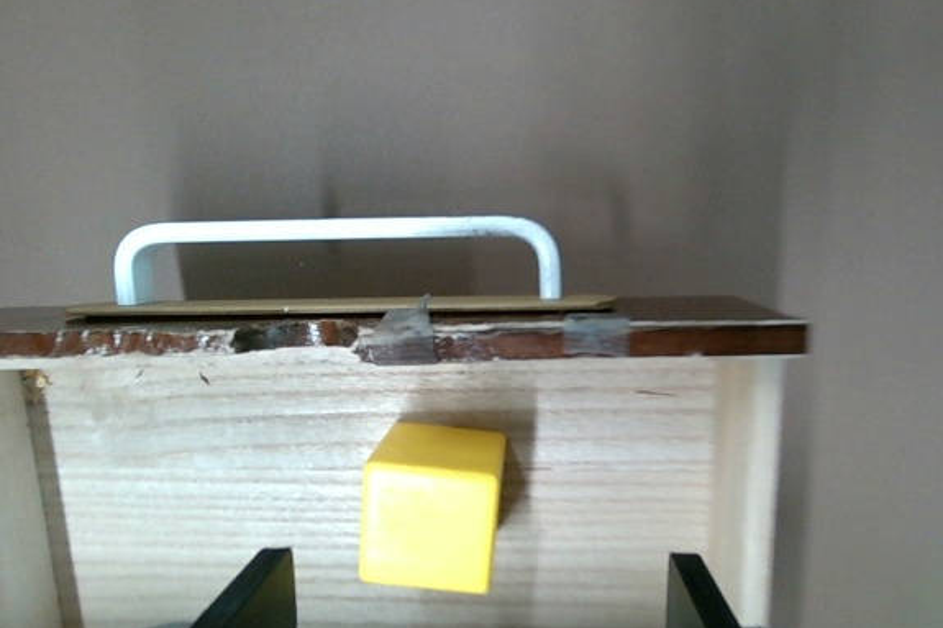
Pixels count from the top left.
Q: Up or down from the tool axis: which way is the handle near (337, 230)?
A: Move the gripper up.
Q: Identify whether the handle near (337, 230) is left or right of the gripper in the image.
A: Left!
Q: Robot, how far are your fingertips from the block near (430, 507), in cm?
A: It measures 7.3 centimetres.
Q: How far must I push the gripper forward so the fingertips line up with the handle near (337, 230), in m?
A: Still 0.077 metres.
